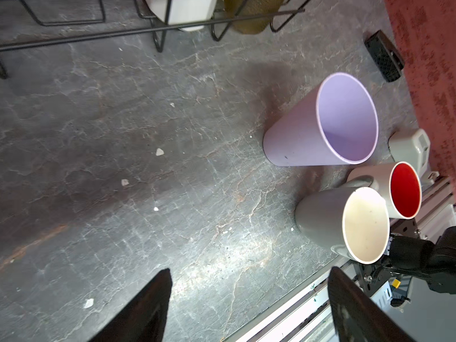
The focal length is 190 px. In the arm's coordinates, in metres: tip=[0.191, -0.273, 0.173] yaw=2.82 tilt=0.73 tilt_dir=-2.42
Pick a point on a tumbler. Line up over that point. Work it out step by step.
Tumbler: at (319, 131)
Spot straight below the gripper: (192, 231)
Gap right in the image ≈ 0.087 m
Gap up in the image ≈ 0.093 m
Image right, in the arm's axes = (cos(yaw), sin(yaw)) = (cos(2.82), sin(2.82)) = (-0.949, 0.316)
Image up, in the arm's axes = (-sin(yaw), cos(yaw)) = (-0.316, -0.949)
Move = gap right × image right + gap up × image up = 0.087 × (-0.949, 0.316) + 0.093 × (-0.316, -0.949) = (-0.112, -0.061) m
New position = tip + move = (0.191, -0.273) + (-0.112, -0.061) = (0.079, -0.334) m
Distance to move = √((-0.112)² + (-0.061)²) = 0.128 m
Lined up to begin with (within 0.02 m)? 0.128 ≥ 0.02, so no
